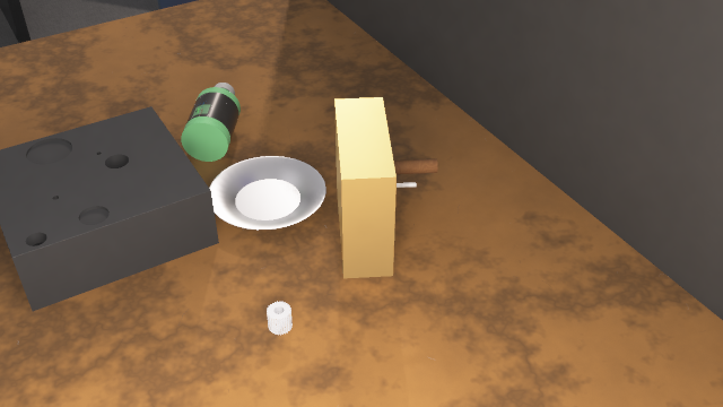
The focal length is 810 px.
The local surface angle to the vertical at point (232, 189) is 63 deg.
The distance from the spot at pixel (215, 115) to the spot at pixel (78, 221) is 252 millimetres.
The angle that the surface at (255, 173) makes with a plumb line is 64 deg.
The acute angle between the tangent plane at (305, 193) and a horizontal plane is 27 deg.
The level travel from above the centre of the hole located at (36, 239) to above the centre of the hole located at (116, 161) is 141 millimetres.
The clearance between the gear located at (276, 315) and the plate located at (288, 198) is 120 millimetres.
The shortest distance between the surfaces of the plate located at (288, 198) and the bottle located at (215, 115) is 27 millimetres.
